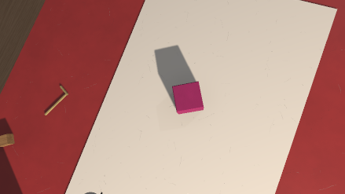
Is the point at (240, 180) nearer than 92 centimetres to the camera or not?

yep

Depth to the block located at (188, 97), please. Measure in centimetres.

40.0

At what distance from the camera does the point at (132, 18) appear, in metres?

0.476

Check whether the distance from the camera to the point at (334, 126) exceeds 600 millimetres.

nope

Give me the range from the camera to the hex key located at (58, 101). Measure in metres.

0.463

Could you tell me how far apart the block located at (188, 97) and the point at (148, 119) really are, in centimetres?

8.7

